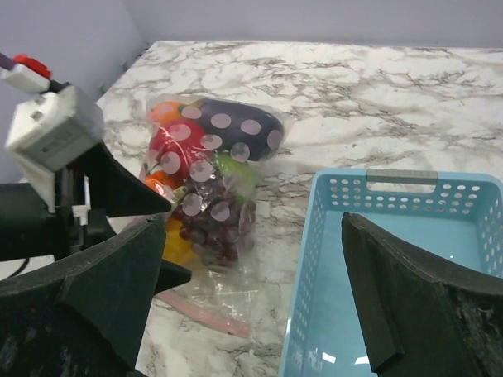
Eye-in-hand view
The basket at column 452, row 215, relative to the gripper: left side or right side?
right
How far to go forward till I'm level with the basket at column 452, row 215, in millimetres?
150 millimetres
